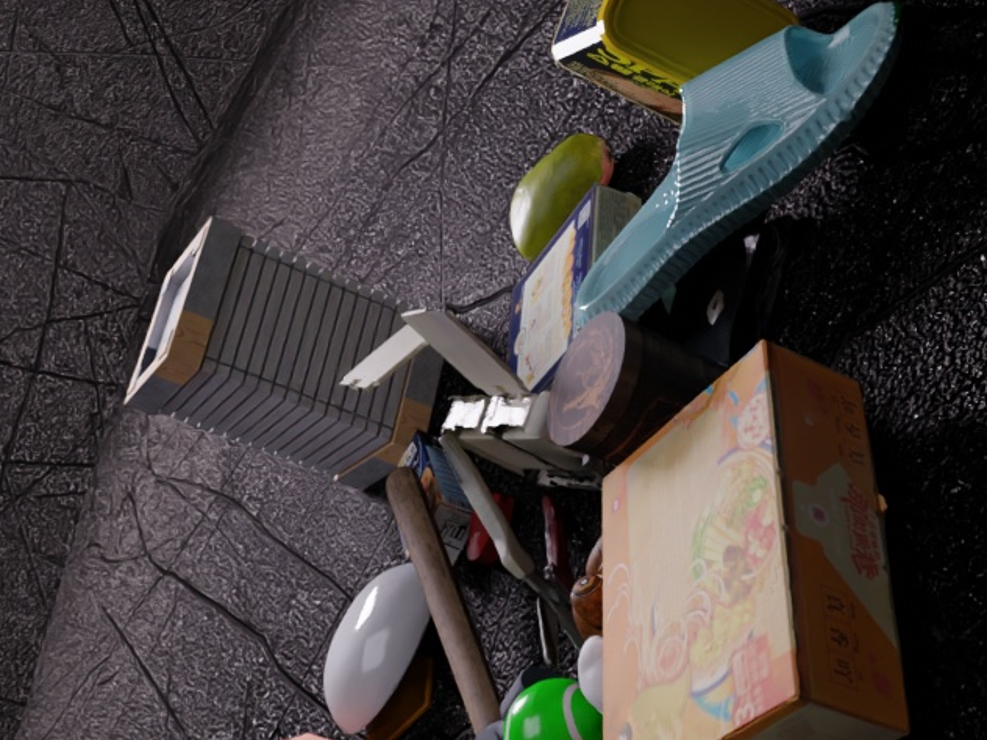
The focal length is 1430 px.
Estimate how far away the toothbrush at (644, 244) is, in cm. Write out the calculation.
Edges: (664, 178), (666, 312)
Real size parallel to the image plane ≈ 9.4 cm
Size in pixels = √((666 − 664)² + (312 − 178)²) = 134 px
Distance = focal length × real size ÷ size in pixels = 1430 × 9.4 ÷ 134 = 100.3 cm
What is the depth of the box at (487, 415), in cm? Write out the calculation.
Edges: (359, 361), (597, 485)
Real size parallel to the image plane ≈ 17.5 cm
Size in pixels = √((597 − 359)² + (485 − 361)²) = 268 px
Distance = focal length × real size ÷ size in pixels = 1430 × 17.5 ÷ 268 = 93.4 cm
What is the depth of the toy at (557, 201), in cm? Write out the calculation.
Edges: (605, 141), (512, 239)
Real size parallel to the image plane ≈ 10.9 cm
Size in pixels = √((605 − 512)² + (239 − 141)²) = 135 px
Distance = focal length × real size ÷ size in pixels = 1430 × 10.9 ÷ 135 = 115.5 cm
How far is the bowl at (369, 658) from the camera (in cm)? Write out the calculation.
Edges: (415, 568), (332, 719)
Real size parallel to the image plane ≈ 13.8 cm
Size in pixels = √((415 − 332)² + (719 − 568)²) = 172 px
Distance = focal length × real size ÷ size in pixels = 1430 × 13.8 ÷ 172 = 114.7 cm
